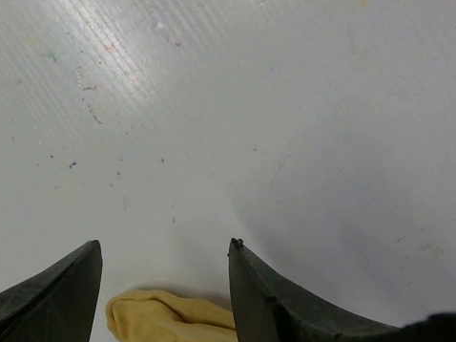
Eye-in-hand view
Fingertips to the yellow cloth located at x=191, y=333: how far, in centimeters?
11.6 centimeters

